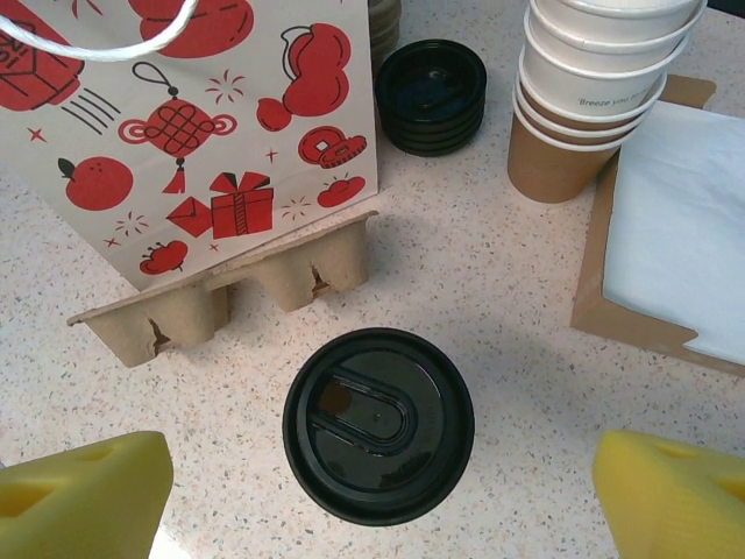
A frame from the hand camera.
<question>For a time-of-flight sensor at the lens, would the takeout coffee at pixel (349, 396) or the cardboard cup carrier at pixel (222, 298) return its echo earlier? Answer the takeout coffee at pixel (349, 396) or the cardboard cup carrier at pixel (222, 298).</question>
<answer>the takeout coffee</answer>
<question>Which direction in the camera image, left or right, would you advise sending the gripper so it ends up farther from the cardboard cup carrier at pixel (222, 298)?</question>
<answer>right</answer>
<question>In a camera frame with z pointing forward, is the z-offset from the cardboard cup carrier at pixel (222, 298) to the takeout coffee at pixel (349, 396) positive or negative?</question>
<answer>negative</answer>
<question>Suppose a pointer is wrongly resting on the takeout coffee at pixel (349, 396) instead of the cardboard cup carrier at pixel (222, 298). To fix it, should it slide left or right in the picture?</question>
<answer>left</answer>
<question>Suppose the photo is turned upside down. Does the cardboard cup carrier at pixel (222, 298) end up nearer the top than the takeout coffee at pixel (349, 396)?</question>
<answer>no</answer>
